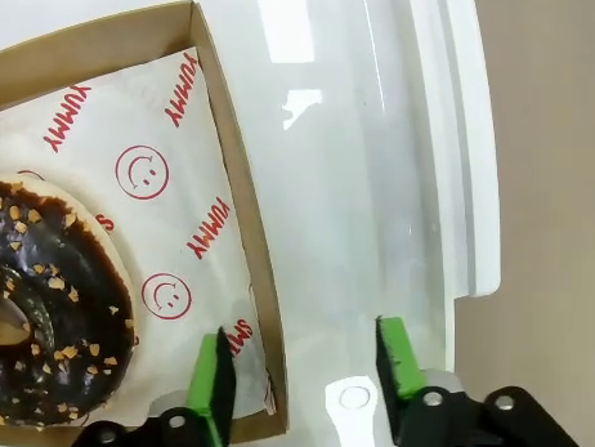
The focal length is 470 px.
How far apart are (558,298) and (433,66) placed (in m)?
0.12

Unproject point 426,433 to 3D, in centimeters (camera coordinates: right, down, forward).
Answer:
(2.8, 4.5, 9.1)

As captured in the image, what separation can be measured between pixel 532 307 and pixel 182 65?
0.530 feet

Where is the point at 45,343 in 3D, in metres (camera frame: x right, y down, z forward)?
(-0.077, 0.037, 0.126)

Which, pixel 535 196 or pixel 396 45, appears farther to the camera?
pixel 535 196

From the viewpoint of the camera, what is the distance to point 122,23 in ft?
0.38

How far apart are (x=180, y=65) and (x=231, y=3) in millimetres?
24

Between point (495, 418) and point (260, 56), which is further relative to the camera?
point (260, 56)

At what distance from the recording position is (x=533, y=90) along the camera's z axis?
0.15m

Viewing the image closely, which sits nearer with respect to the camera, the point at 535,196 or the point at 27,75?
the point at 27,75

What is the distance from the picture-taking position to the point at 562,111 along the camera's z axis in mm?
153

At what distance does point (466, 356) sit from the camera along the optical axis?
17.9cm

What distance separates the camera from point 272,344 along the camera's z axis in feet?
0.49

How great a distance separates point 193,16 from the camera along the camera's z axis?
120mm

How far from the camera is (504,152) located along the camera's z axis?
6.12 inches

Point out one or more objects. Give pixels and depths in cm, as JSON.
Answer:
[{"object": "cardboard tray", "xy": [45, 66], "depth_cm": 12.1}, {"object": "chocolate donut", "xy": [12, 299], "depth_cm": 12.2}]

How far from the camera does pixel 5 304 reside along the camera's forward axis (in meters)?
0.13

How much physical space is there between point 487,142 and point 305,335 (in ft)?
0.29
